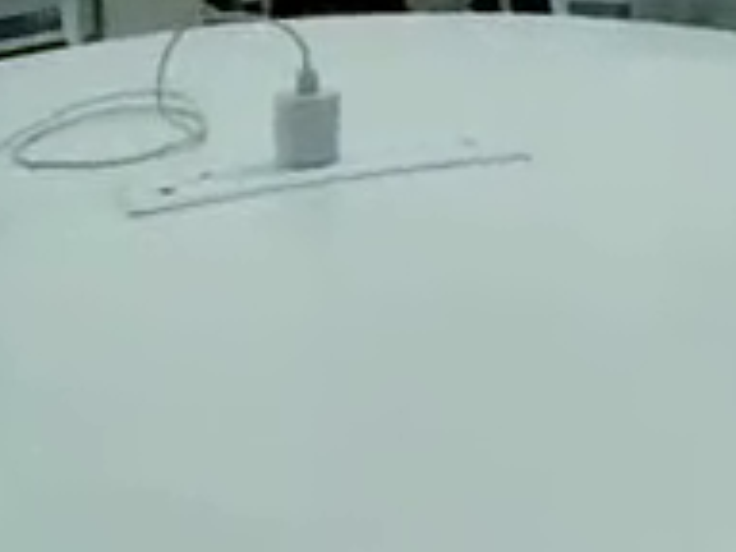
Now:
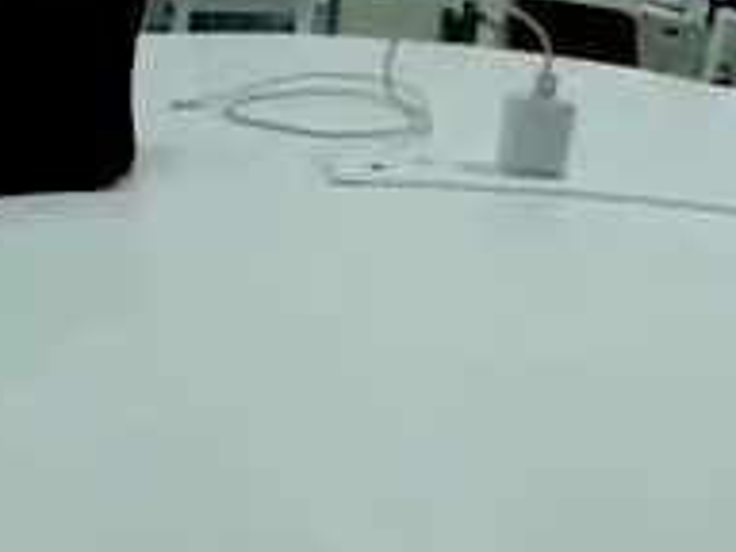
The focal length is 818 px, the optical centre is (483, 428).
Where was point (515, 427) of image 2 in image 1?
[336, 424]
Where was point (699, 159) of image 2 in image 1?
[469, 103]
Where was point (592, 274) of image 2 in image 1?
[380, 255]
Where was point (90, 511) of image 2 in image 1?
out of view
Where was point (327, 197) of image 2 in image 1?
[129, 229]
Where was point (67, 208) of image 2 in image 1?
out of view
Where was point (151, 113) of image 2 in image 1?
out of view
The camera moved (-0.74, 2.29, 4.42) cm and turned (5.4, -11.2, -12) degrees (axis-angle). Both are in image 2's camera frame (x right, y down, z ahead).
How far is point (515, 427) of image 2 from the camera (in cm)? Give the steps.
In image 1: (336, 424)
Lens distortion: small
Corrected for the turn = (336, 424) rotated by (-5.4, 11.2, 12) degrees = (492, 487)
Parallax in y = 487 - 427 = 60 px
Pixels from centre = 487 - 428 = 59 px
Depth = (focal length · move down - pixels from centre · move ahead) / parallax = (818 · 2.29 - 59 · 4.42) / 60 = (1873.22 - 260.78) / 60 = 1612.44 / 60 = 26.9 cm
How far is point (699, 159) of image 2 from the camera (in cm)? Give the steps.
In image 1: (469, 103)
Lens distortion: too large to triangulate
Estimated depth ≈ 65.5 cm
